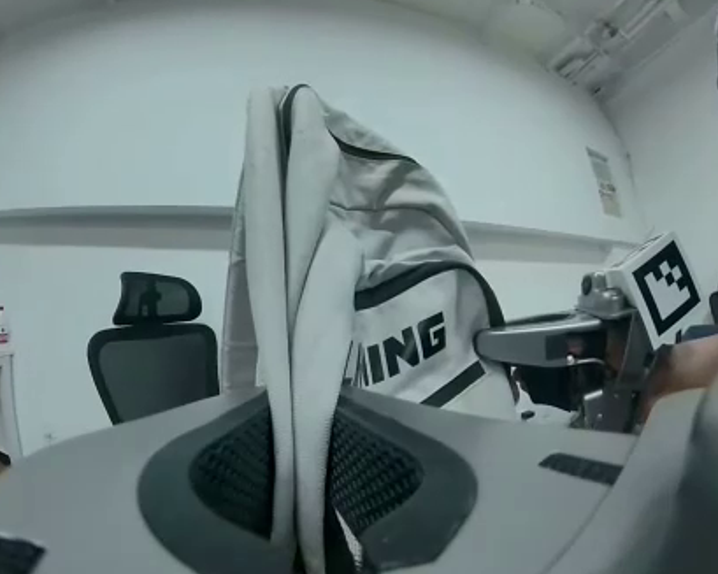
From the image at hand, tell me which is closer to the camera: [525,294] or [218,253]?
[218,253]

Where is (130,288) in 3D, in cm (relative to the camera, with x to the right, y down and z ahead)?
(-63.4, 2.1, 57.1)

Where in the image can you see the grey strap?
(294,390)

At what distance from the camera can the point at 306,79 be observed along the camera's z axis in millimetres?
1011

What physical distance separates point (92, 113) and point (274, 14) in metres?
1.122

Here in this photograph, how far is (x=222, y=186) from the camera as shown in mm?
868

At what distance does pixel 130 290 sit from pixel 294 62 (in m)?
1.255

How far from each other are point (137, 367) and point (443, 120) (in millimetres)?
1657

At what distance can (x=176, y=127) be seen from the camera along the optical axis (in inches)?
31.95

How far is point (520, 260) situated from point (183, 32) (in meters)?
2.259

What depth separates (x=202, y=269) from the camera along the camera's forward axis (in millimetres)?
969

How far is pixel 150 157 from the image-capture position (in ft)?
2.529

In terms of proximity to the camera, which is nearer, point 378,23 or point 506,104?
point 378,23

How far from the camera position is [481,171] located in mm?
1266

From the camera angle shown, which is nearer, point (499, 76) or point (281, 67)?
point (281, 67)

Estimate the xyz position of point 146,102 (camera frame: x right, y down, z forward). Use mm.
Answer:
(-912, -832, 762)

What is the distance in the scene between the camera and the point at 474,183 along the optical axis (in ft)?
4.079

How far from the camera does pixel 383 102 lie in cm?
111.6

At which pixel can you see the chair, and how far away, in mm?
(150,357), 640 mm
